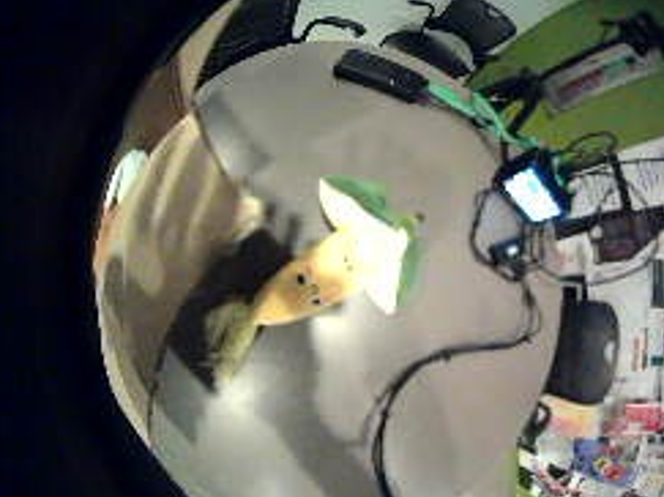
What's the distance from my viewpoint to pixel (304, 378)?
235 mm
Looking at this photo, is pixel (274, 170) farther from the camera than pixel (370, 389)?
Yes
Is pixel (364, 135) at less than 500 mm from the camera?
Yes
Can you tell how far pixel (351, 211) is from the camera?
251 mm
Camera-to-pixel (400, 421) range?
224 mm
